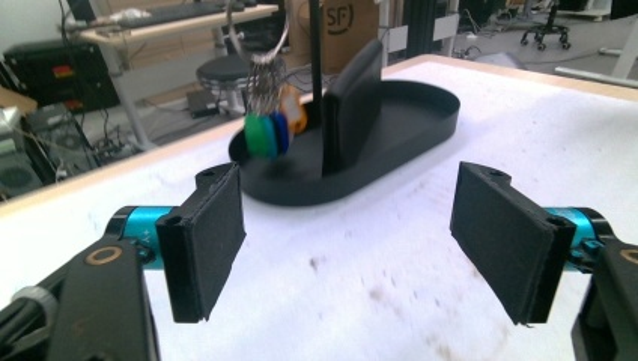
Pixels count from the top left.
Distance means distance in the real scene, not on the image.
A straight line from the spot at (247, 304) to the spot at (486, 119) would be 0.366 m long.
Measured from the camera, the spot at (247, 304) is 0.217 m away.
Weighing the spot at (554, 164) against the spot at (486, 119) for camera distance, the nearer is the spot at (554, 164).
